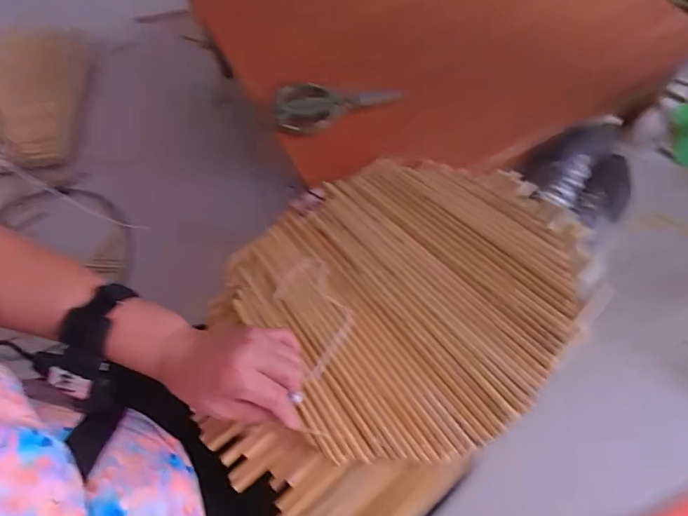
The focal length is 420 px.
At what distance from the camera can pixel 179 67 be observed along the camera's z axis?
1.15 m

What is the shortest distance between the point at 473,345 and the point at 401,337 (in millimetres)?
68

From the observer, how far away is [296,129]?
637 millimetres

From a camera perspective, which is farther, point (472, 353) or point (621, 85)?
point (621, 85)

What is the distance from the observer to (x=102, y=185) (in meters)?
0.94

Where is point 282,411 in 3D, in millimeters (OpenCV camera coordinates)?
(-50, 126, 349)

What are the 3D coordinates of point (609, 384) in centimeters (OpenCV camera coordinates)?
(41.6, 19.9, 66.5)

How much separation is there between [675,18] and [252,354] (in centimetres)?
86.2

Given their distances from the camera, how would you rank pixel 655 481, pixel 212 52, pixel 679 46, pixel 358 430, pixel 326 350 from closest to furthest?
1. pixel 358 430
2. pixel 326 350
3. pixel 655 481
4. pixel 679 46
5. pixel 212 52

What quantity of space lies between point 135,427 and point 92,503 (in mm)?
98

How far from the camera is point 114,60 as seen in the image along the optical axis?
1.19 metres

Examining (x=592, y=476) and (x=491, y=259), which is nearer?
(x=491, y=259)

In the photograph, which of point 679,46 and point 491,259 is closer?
point 491,259

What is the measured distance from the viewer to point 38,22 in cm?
115.7

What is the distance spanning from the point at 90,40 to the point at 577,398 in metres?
1.43

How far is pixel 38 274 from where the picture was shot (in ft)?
1.15

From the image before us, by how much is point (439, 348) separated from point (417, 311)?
0.148ft

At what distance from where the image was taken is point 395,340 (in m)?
0.41

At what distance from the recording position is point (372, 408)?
0.38 meters

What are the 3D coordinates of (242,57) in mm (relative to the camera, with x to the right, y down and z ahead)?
(-329, -648, 1374)

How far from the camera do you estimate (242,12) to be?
1.22 metres

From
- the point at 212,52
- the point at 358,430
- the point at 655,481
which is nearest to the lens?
the point at 358,430
